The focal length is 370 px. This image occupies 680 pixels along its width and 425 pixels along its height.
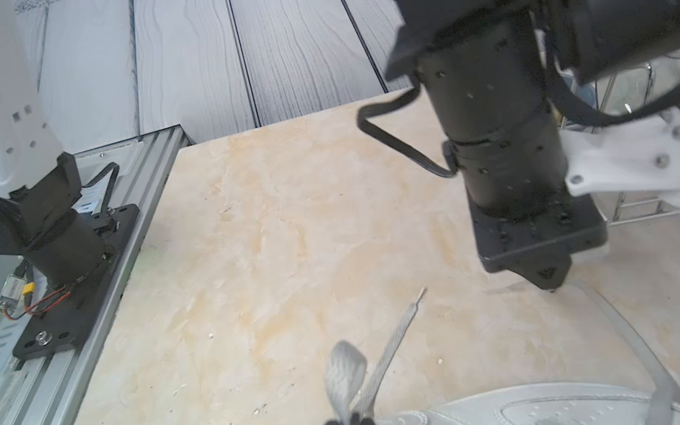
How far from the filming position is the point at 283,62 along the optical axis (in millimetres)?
607

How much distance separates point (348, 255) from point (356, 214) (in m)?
0.054

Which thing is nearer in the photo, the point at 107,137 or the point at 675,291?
the point at 675,291

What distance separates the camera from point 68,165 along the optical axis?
0.362 meters

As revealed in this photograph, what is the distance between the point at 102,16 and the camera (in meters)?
0.549

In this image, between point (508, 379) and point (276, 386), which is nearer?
point (508, 379)

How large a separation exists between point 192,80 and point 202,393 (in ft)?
1.569

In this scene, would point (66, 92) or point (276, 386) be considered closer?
point (276, 386)

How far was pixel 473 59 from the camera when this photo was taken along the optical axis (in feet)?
0.493

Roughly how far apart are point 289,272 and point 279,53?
38.2 centimetres

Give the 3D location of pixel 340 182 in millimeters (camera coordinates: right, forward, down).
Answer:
(0, 442, -33)

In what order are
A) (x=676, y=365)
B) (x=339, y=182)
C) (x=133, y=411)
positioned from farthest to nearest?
(x=339, y=182), (x=133, y=411), (x=676, y=365)

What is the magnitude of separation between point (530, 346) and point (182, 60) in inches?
23.54

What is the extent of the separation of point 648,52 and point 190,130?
2.121ft

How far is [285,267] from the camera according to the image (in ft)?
1.207

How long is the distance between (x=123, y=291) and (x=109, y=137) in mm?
362

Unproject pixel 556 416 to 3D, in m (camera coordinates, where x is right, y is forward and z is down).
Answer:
(0.113, 0.188, 0.099)

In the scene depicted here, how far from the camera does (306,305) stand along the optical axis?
0.330 meters

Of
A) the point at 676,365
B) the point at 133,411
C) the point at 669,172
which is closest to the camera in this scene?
the point at 669,172

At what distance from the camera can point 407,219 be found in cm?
37.5

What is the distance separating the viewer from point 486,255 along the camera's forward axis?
0.202 m

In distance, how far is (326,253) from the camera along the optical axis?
368 millimetres

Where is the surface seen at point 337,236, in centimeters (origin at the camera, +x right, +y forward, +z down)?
(-0.3, 38.1, 2.4)
